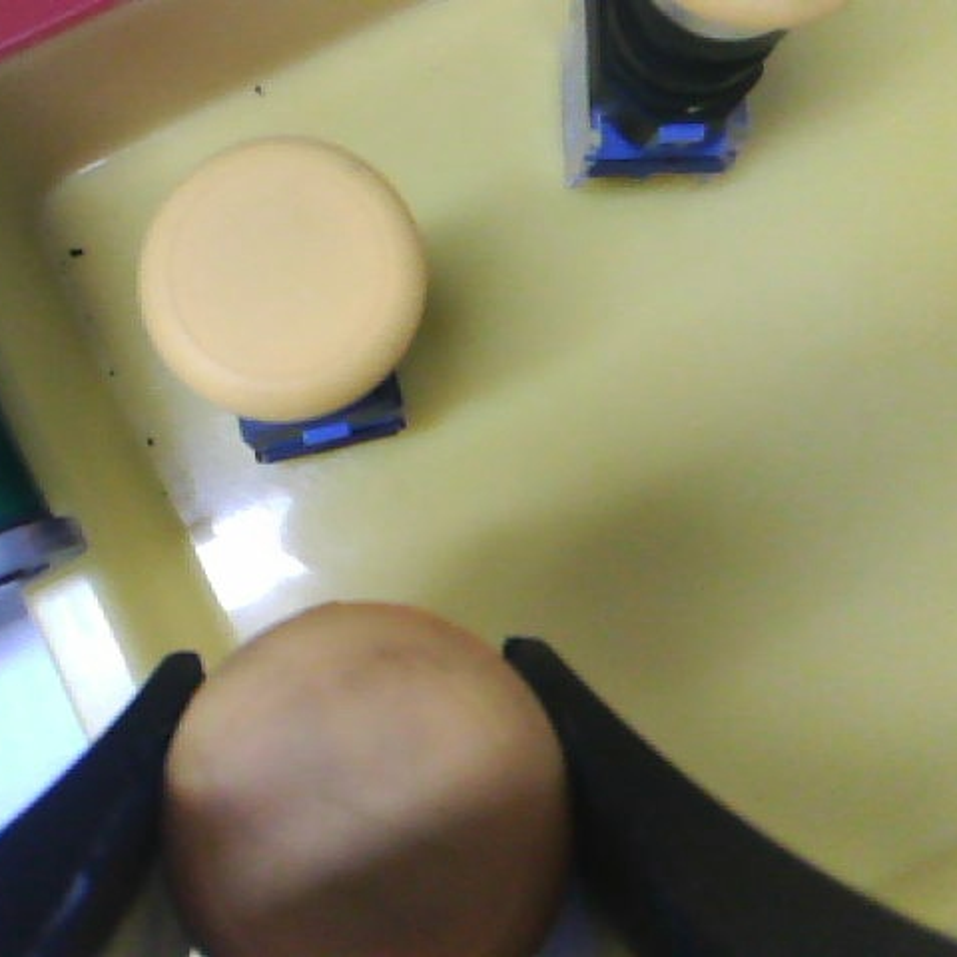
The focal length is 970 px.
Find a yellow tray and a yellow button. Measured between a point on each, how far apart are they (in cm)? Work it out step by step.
Yellow tray: at (692, 457), depth ≈ 19.9 cm
Yellow button: at (284, 280), depth ≈ 12.8 cm
Difference in the image plane ≈ 8.1 cm
Depth difference = 19.9 - 12.8 = 7.1 cm
Straight-line distance = √(difference in the image plane² + depth difference²) = √(8.1² + 7.1²) = 10.8 cm
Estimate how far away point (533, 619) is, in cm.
19.6
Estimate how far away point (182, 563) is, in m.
0.20
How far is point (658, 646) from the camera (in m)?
0.20
